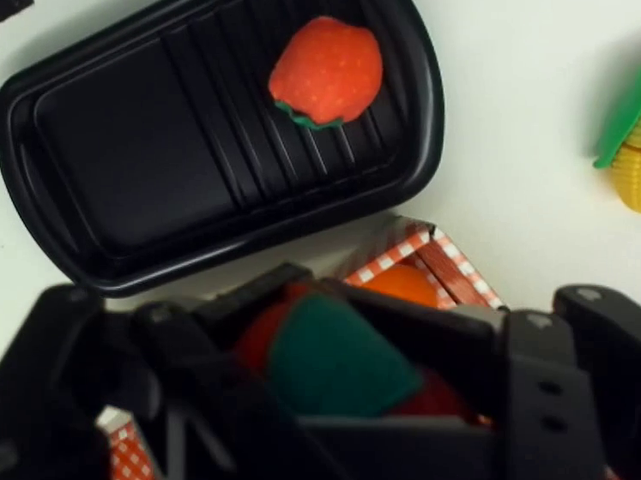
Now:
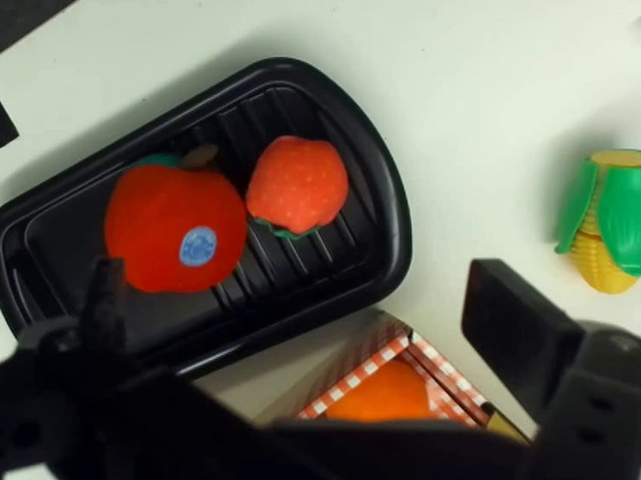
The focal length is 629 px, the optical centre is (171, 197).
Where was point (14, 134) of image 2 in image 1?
[28, 0]
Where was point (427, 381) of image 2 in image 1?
[438, 290]
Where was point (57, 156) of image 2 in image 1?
[73, 28]
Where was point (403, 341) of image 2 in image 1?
[424, 237]
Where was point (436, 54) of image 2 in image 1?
out of view
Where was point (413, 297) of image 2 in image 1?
[434, 204]
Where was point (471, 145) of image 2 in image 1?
[520, 44]
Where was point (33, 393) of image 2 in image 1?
on the gripper
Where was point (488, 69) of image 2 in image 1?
out of view
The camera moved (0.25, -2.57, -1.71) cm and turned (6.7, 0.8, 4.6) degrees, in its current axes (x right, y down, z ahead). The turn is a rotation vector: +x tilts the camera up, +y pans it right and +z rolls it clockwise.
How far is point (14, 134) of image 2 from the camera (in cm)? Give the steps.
Match in image 1: (28, 0)
Lens distortion: small
Corrected for the turn = (28, 0) rotated by (-6.7, -0.8, -4.6) degrees = (11, 90)
Shift in y = 90 - 134 = -44 px
Pixels from centre = 90 - 197 = -107 px
Depth = (focal length * move down - pixels from centre * move ahead) / shift = (629 * (-2.57) - (-107) * (-1.71)) / (-44) = (-1616.53 - 182.97) / (-44) = -1799.5 / (-44) = 40.9 cm
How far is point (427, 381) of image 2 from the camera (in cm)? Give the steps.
Match in image 1: (438, 290)
Lens distortion: small
Corrected for the turn = (438, 290) rotated by (-6.7, -0.8, -4.6) degrees = (443, 344)
Shift in y = 344 - 381 = -37 px
Pixels from centre = 344 - 197 = 147 px
Depth = (focal length * move down - pixels from centre * move ahead) / shift = (629 * (-2.57) - 147 * (-1.71)) / (-37) = (-1616.53 - (-251.37)) / (-37) = -1365.16 / (-37) = 36.9 cm
